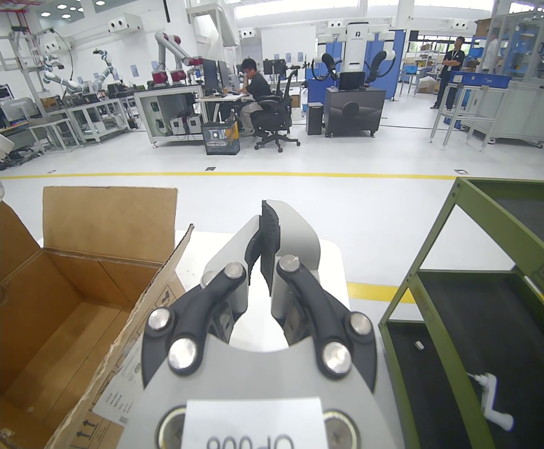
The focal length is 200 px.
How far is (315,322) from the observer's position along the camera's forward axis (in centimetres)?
6.6

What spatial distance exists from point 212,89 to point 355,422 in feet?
11.23

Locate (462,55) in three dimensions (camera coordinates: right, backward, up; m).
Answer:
(3.907, -3.414, 3.220)

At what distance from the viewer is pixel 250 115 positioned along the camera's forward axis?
2.72m

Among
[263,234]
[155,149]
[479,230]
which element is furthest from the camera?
[155,149]

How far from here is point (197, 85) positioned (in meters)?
2.91

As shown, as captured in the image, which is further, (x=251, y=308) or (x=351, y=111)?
(x=351, y=111)

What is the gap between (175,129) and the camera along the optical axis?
10.586ft

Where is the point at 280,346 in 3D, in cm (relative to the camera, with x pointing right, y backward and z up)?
(3.0, -35.9, -22.6)

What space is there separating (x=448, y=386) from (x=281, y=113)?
289.5 cm

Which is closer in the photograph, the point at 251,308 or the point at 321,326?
the point at 321,326

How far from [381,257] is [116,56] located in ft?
23.78

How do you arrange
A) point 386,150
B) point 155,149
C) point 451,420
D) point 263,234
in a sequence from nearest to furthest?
point 263,234
point 451,420
point 386,150
point 155,149

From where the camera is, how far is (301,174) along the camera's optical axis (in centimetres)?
223.1

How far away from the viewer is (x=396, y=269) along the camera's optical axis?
1179mm

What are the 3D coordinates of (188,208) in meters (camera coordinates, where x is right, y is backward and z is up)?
(-0.681, -1.852, 0.093)

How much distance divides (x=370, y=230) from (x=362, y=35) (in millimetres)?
3026

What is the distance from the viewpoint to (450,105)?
3255 mm

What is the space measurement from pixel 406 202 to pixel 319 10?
558.7 centimetres

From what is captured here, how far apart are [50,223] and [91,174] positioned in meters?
3.14

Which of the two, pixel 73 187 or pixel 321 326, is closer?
pixel 321 326

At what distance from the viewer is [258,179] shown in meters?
2.22

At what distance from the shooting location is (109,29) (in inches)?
173.35
